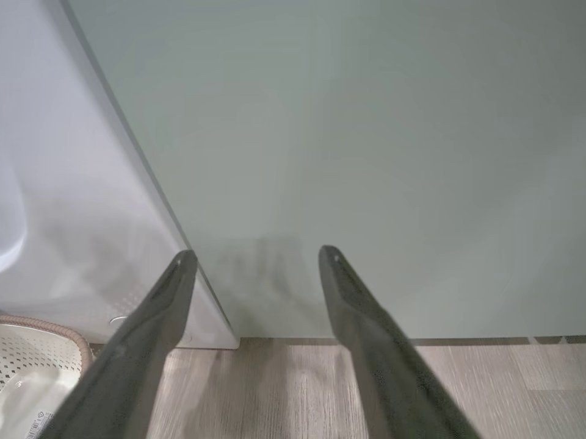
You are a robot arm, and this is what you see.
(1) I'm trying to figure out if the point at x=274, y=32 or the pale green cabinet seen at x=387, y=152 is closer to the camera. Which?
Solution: The closer one is the point at x=274, y=32.
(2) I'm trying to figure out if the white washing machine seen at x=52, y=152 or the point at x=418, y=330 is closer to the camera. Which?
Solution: The closer one is the white washing machine seen at x=52, y=152.
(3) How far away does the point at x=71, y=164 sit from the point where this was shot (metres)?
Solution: 0.166 metres.
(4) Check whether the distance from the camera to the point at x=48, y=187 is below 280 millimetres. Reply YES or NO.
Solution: YES
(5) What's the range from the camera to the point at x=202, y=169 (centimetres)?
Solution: Around 17.2 centimetres.
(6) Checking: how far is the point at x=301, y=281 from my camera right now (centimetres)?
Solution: Around 26.9 centimetres.
